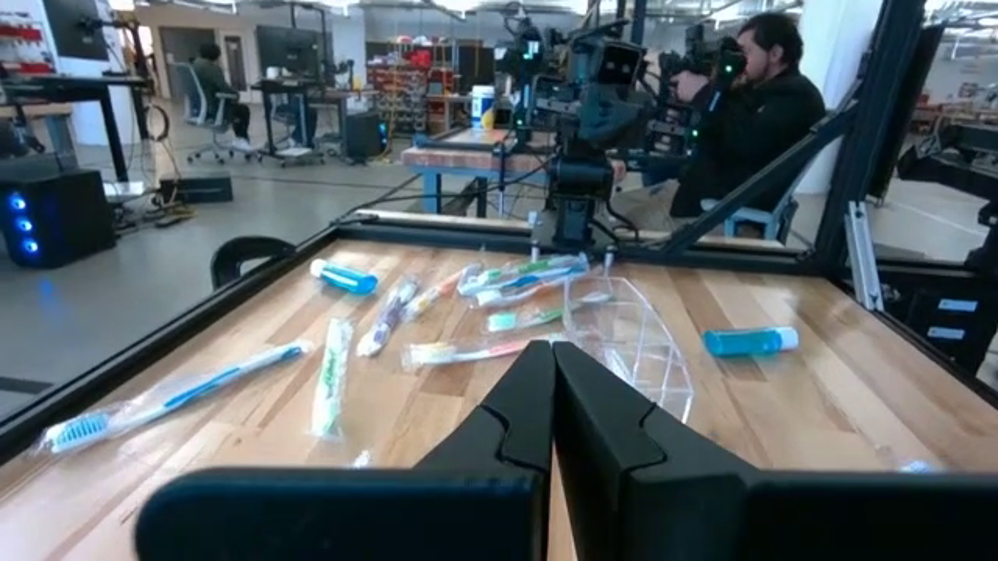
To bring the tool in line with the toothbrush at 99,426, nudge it left.
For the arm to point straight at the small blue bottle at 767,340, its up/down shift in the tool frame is 5.7 in down.
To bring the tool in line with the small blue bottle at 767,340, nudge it right.
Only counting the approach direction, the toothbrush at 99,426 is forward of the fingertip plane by 6.5 in.
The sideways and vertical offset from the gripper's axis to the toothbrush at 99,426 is 10.3 in left and 5.3 in down.
